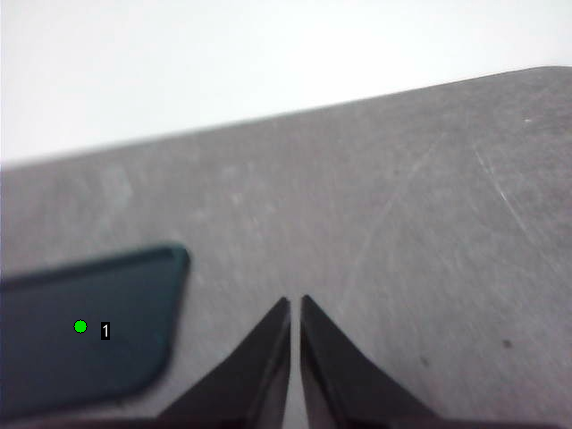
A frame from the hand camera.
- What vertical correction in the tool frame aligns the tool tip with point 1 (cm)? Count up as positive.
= -13.0
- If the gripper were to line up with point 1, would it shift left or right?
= left
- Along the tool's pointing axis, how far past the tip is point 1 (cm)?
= 16.6
